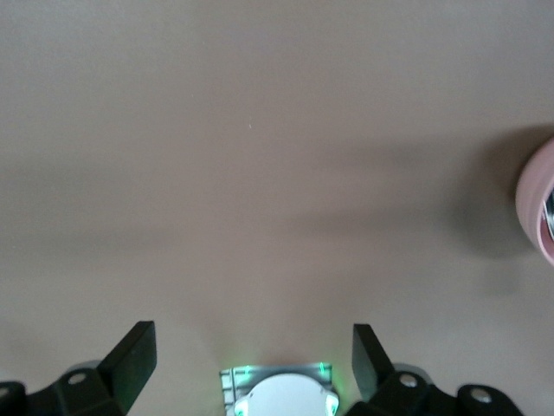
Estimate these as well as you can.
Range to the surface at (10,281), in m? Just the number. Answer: 0.49
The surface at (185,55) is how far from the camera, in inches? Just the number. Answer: 15
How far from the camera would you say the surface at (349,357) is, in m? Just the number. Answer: 0.57
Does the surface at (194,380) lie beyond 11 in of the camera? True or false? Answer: true
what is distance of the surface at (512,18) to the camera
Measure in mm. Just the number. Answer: 379
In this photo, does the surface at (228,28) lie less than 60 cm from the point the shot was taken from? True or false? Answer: true
